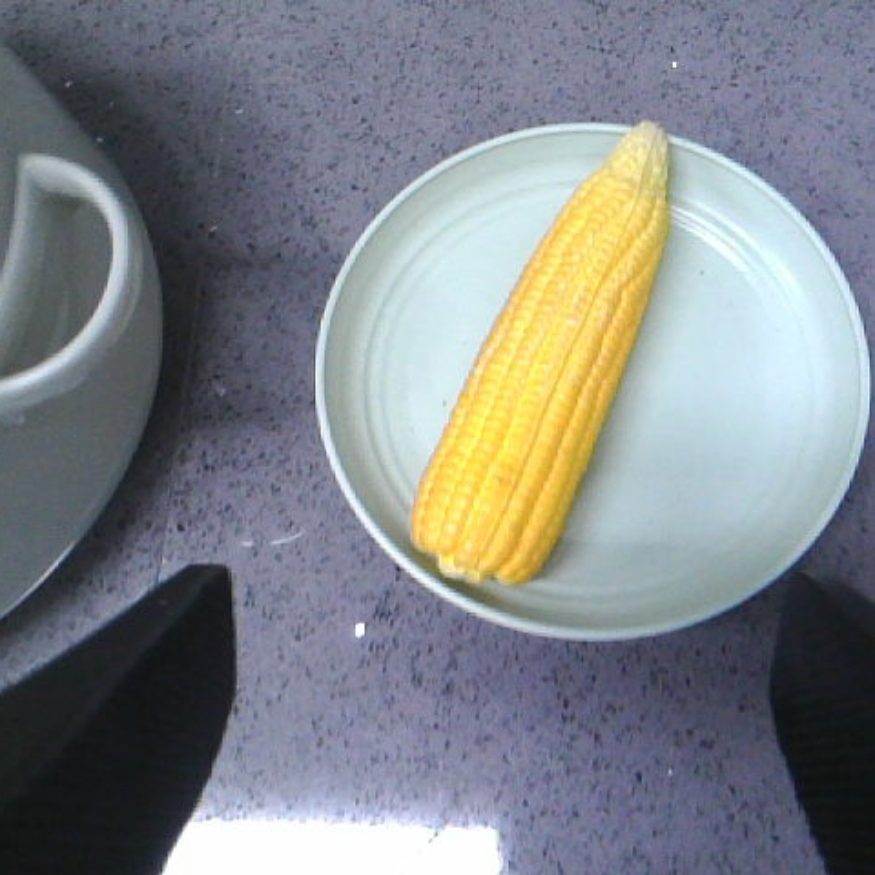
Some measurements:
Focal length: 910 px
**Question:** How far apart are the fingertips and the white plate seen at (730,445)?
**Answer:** 23.0 cm

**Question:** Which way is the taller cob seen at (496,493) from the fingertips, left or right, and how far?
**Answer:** 0.4 cm to the left

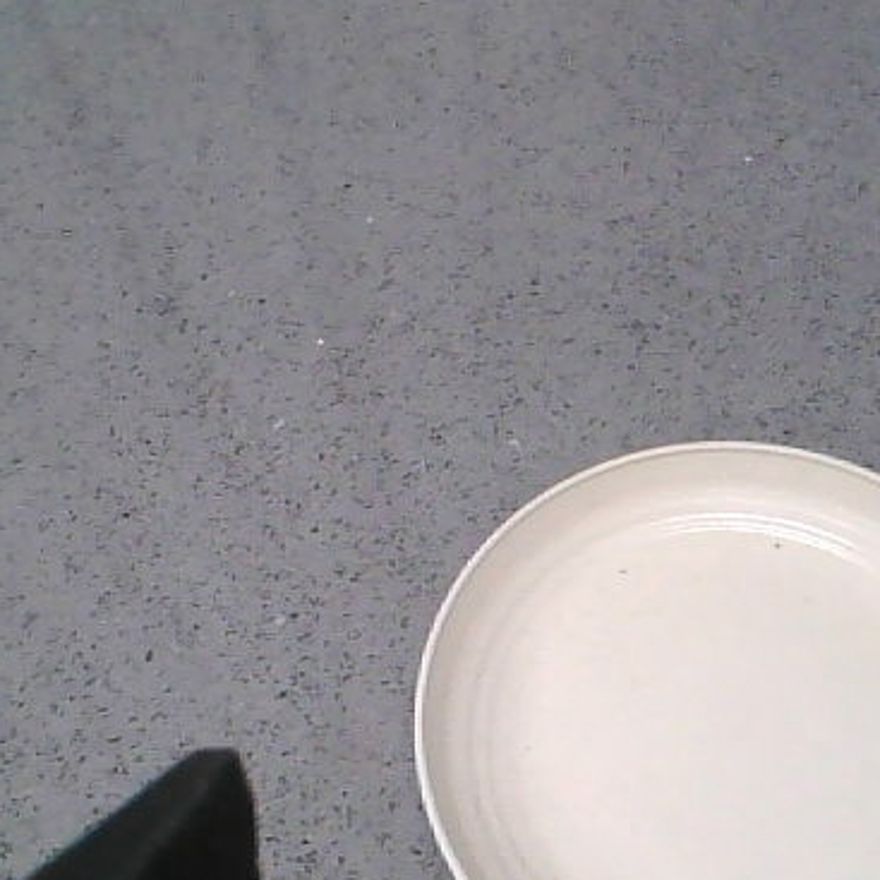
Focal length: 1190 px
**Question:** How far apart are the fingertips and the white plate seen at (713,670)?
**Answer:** 26.5 cm

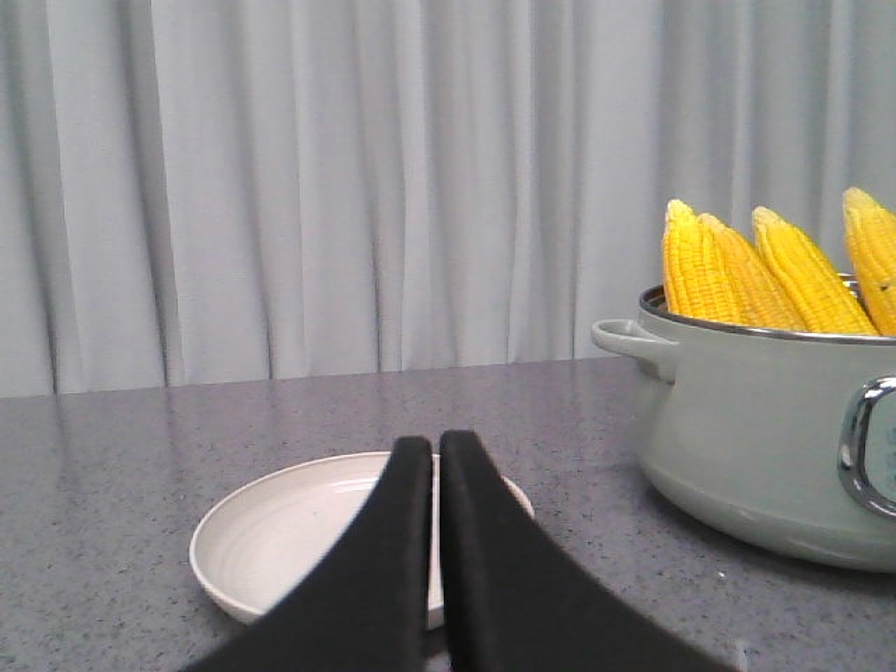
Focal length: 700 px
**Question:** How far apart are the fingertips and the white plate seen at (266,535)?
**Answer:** 34.1 cm

